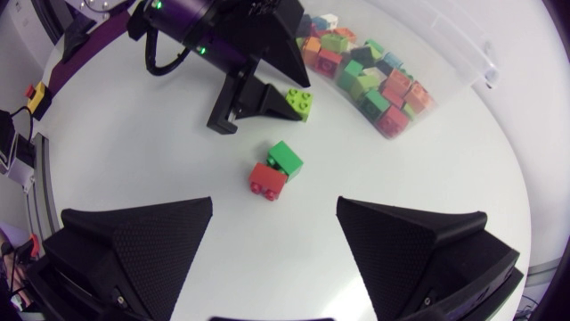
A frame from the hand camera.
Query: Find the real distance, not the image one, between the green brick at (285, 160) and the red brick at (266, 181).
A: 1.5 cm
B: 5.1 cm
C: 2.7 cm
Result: C
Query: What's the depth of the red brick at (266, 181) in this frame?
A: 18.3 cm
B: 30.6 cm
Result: A
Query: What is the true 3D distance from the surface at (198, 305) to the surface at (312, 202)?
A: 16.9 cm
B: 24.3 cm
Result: A
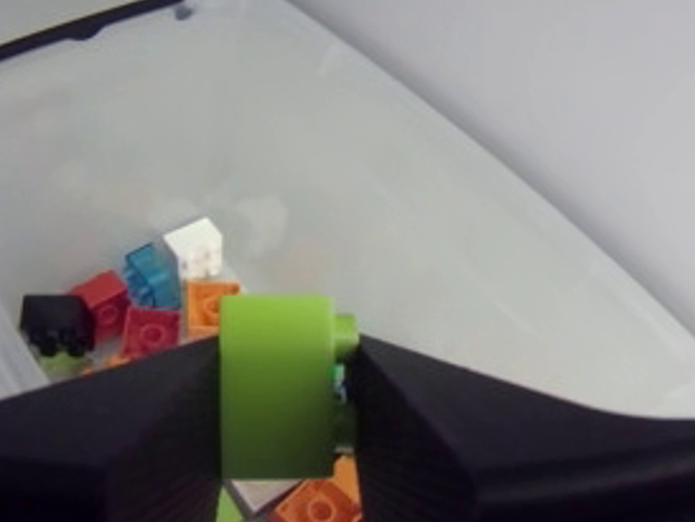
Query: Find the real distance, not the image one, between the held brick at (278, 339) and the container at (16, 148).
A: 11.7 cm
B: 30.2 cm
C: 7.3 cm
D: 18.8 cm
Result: D
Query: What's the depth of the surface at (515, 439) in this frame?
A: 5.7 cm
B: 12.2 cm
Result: A
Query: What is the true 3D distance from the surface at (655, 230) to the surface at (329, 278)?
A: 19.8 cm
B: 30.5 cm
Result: B
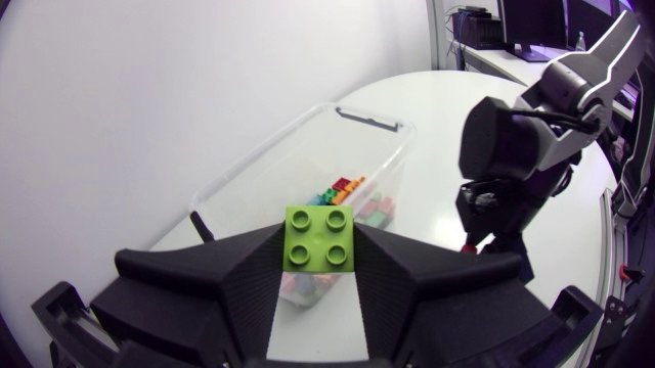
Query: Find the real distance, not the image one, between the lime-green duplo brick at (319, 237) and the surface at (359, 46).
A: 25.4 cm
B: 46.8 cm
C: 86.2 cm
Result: C
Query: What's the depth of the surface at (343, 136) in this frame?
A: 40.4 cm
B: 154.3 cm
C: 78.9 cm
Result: A
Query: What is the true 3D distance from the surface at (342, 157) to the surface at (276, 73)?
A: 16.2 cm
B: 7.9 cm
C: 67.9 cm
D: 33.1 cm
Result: D
